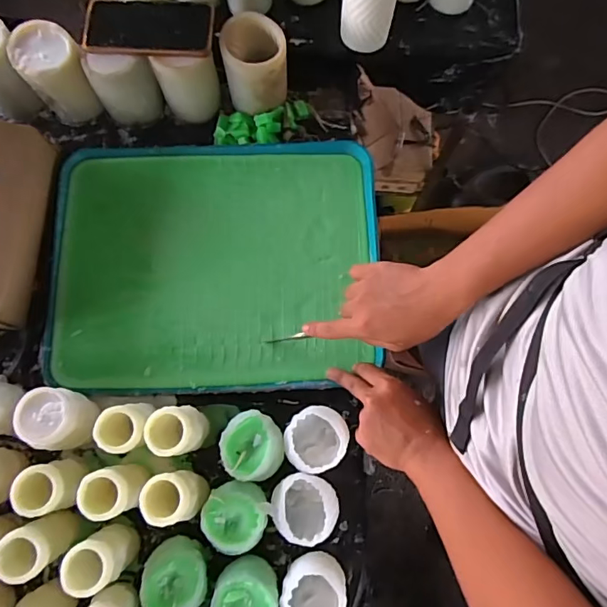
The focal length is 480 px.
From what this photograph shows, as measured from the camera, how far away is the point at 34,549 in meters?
0.496

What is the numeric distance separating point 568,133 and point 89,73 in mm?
1340

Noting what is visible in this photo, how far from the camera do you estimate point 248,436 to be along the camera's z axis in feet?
1.795

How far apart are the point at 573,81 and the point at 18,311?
1.628m

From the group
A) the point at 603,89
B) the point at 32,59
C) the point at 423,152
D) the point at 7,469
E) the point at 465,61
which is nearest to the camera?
the point at 7,469

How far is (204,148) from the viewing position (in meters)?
0.675

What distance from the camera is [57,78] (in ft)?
1.982

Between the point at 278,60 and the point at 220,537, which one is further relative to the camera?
the point at 278,60

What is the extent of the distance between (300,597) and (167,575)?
15.8cm

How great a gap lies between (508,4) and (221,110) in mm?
444

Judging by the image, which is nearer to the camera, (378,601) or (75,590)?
(75,590)

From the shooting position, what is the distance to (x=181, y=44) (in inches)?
23.58

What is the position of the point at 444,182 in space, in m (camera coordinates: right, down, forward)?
(0.411, -0.353, 1.389)

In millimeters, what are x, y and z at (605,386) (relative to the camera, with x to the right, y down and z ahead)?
(174, 48, 274)

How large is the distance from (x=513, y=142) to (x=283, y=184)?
1.022 m

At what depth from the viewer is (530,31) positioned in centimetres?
155.7

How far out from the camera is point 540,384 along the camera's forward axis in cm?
33.8

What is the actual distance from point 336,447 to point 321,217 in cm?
30.6

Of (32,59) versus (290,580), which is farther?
(32,59)

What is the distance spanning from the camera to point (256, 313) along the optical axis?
634 mm

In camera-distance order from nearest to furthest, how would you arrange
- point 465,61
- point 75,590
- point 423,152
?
point 75,590 < point 465,61 < point 423,152

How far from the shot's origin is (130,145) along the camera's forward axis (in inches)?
27.21

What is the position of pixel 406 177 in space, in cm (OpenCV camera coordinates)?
(22.8, -27.7, 105.0)
